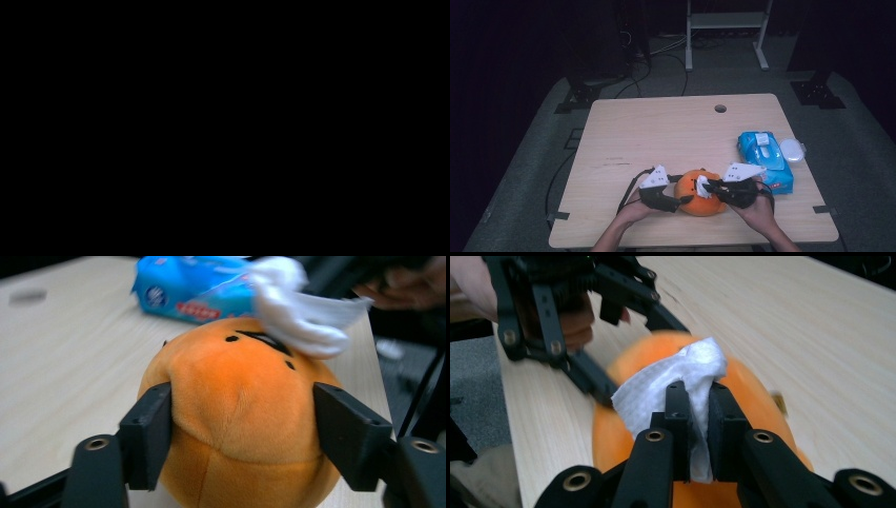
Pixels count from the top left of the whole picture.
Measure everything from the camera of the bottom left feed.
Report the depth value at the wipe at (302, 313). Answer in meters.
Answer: About 0.095m
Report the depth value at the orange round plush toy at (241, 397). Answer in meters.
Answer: About 0.079m
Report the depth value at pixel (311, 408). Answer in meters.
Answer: About 0.087m
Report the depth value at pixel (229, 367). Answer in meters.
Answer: About 0.083m
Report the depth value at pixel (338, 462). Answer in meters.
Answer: About 0.077m
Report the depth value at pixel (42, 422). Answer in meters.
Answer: About 0.192m
